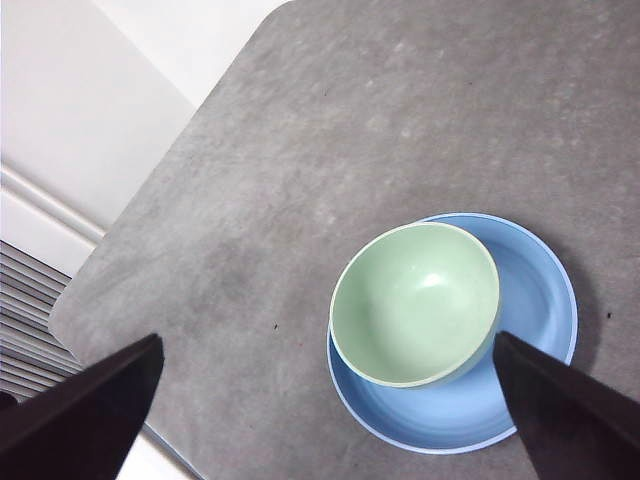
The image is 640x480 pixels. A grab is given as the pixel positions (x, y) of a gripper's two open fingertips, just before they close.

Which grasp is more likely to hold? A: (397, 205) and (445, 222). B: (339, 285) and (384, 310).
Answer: B

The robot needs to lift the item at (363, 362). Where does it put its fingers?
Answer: [[347, 376], [417, 314]]

